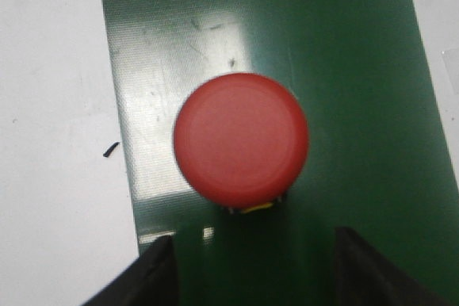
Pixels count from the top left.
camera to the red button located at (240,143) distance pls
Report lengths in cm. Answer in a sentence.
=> Measured from the camera, the red button located at (240,143) is 9.6 cm away.
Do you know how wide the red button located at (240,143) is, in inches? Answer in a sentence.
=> A gripper closing on the red button located at (240,143) needs an opening of about 1.4 in.
